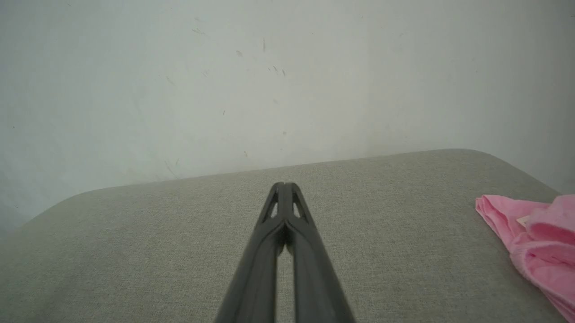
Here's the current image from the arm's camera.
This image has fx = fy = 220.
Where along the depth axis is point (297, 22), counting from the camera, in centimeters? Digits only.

48.0

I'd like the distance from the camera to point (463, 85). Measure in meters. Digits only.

0.499

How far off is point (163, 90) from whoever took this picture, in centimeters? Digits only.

58.5

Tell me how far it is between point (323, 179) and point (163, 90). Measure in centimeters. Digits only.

48.5

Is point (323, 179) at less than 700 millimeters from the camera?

yes

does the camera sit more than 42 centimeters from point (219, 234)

no

